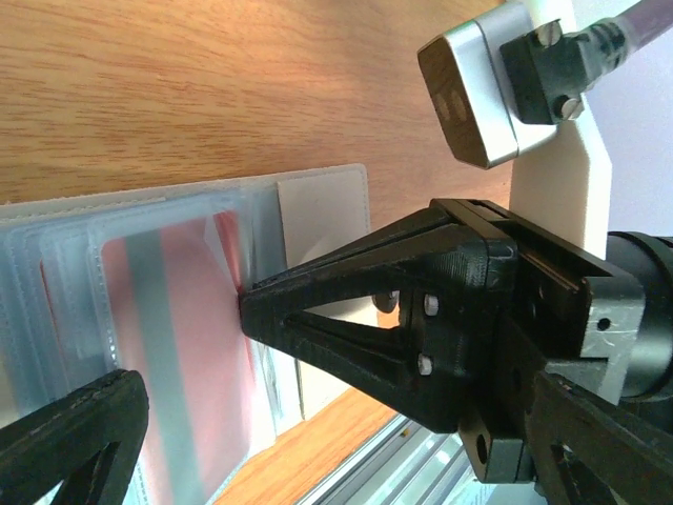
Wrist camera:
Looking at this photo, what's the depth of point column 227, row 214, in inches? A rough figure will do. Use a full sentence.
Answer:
The range from the camera to point column 227, row 214 is 5 in.
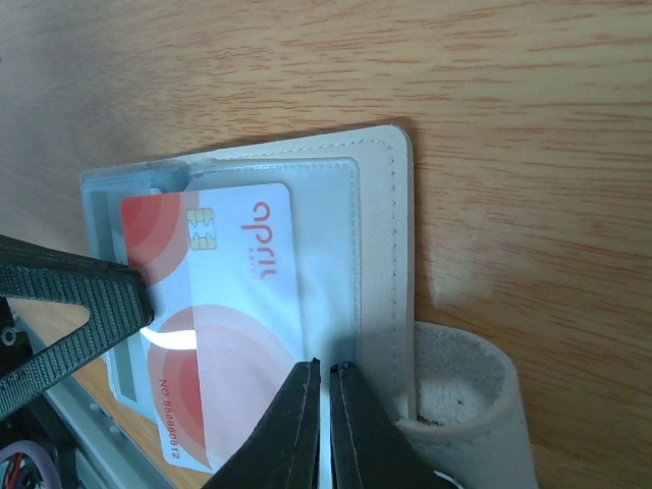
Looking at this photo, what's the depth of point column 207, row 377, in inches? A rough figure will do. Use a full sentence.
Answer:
The range from the camera to point column 207, row 377 is 5 in.
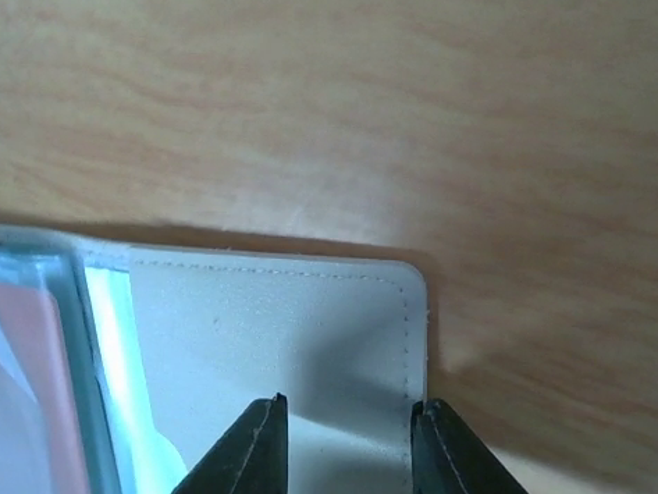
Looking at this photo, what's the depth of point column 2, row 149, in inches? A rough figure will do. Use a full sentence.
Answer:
The range from the camera to point column 2, row 149 is 5 in.
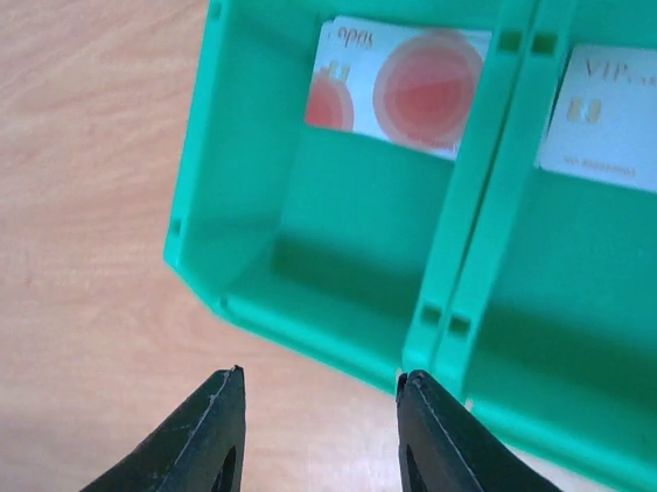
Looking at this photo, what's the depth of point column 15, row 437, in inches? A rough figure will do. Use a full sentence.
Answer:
The range from the camera to point column 15, row 437 is 15 in.
